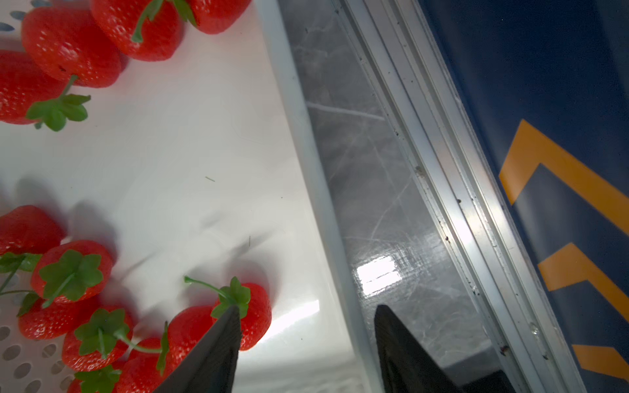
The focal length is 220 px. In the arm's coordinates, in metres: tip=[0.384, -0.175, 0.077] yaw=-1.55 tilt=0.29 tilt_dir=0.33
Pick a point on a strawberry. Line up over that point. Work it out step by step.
Strawberry: pixel (73, 269)
Where the gripper would land: (317, 251)
Error right in the picture ≈ -0.160 m
Error up in the picture ≈ -0.008 m
Picture right, in the arm's axes = (cos(yaw), sin(yaw)) = (cos(-1.55), sin(-1.55)) = (0.021, -1.000)
Picture up, in the arm's axes = (-sin(yaw), cos(yaw)) = (1.000, 0.021)
Move = error right · picture right + error up · picture up = -0.160 · (0.021, -1.000) + (-0.008) · (1.000, 0.021) = (-0.011, 0.160) m
New position = tip + move = (0.384, -0.175) + (-0.011, 0.160) = (0.373, -0.015) m
Distance to move = √((-0.011)² + 0.160²) = 0.160 m
Lined up to begin with (within 0.02 m)? 0.160 ≥ 0.02, so no
